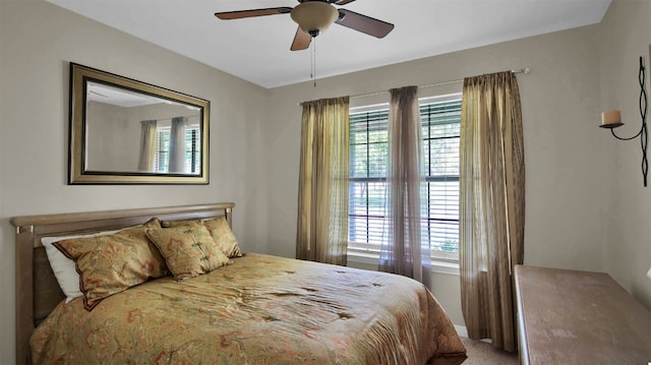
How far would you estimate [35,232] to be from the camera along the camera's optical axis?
2.05m

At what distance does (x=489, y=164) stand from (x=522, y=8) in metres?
1.16

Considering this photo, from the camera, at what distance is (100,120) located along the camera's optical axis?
7.96 feet

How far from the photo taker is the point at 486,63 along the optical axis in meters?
2.81

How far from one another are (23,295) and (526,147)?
3741 mm

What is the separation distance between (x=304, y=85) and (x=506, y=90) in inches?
84.7

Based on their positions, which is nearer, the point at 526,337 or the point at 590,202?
the point at 526,337

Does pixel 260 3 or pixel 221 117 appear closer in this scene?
pixel 260 3

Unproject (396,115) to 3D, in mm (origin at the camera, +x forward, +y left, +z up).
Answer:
(3145, -700, 665)

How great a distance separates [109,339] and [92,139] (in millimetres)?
1470

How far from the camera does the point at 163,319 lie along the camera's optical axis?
1643 millimetres

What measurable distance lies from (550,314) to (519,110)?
1.77 meters

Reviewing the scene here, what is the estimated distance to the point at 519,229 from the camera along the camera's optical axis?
260 cm

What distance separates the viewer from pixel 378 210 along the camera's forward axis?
134 inches

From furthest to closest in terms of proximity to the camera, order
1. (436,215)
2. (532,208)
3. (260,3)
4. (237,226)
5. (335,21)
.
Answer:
(237,226) → (436,215) → (532,208) → (260,3) → (335,21)

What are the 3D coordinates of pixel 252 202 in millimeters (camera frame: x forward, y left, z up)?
(3846, 880, -246)

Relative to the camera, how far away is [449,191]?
302cm

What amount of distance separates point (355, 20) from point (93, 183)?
7.18ft

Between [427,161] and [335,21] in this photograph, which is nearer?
[335,21]

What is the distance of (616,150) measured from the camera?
2213mm

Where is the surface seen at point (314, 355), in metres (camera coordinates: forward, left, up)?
(1.32, 0.04, -0.72)

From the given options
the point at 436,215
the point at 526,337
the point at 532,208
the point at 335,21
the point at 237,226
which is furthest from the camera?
the point at 237,226

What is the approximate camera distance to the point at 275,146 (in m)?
4.00
